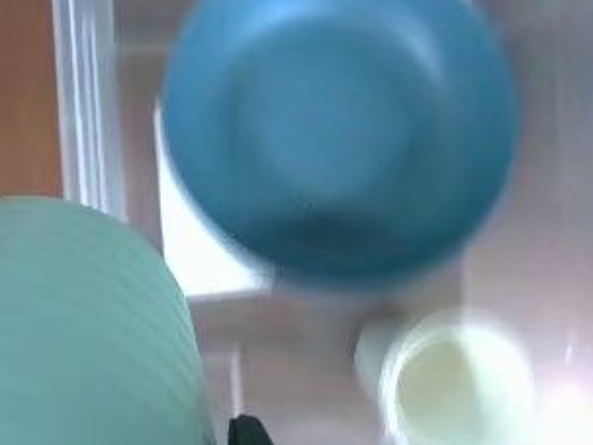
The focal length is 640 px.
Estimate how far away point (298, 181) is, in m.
0.406
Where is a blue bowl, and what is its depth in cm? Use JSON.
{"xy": [341, 95], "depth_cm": 40.2}
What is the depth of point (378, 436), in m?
0.443
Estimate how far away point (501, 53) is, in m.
0.355
